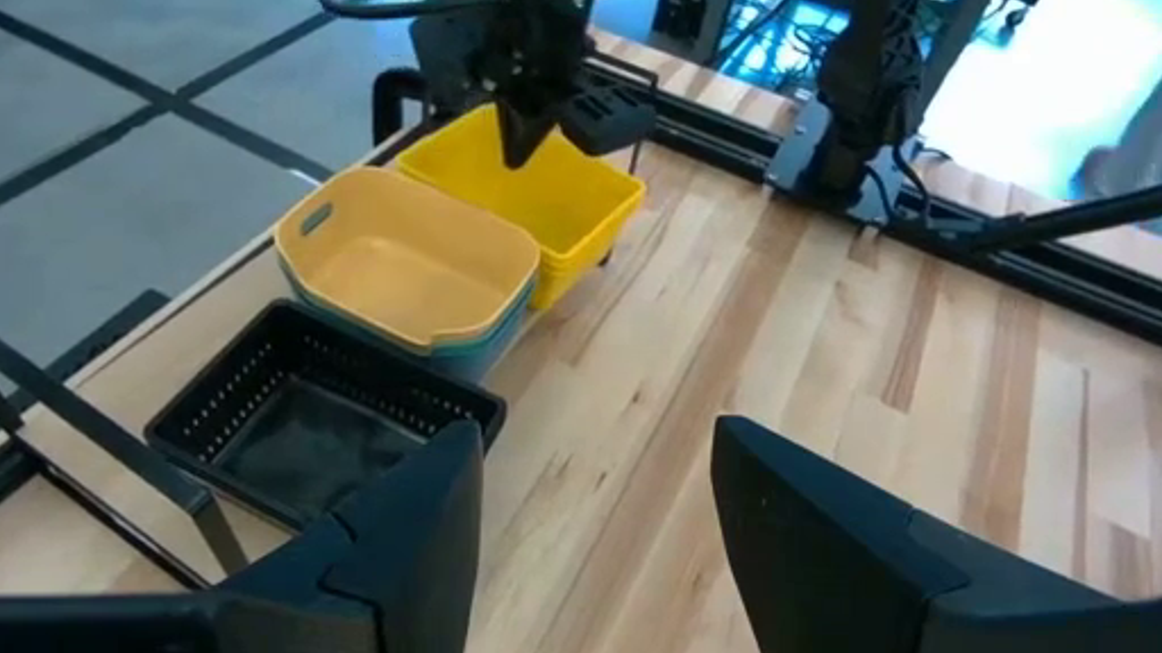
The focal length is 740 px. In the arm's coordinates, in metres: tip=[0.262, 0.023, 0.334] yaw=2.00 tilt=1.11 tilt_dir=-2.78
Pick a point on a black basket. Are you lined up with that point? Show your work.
Black basket: at (307, 409)
Going straight down, the gripper lands: below the picture
Error right in the picture ~ -0.111 m
Error up in the picture ~ 0.223 m
Picture right, in the arm's axes = (cos(yaw), sin(yaw)) = (cos(2.00), sin(2.00)) = (-0.416, 0.909)
Picture up, in the arm's axes = (-sin(yaw), cos(yaw)) = (-0.909, -0.416)
Move = error right * picture right + error up * picture up = -0.111 * (-0.416, 0.909) + 0.223 * (-0.909, -0.416) = (-0.157, -0.194) m
Goal = tip + move = (0.262, 0.023) + (-0.157, -0.194) = (0.105, -0.171) m
Distance to move = sqrt((-0.157)**2 + (-0.194)**2) = 0.250 m
Lined up (within 0.02 m)? 0.250 >= 0.02, so no
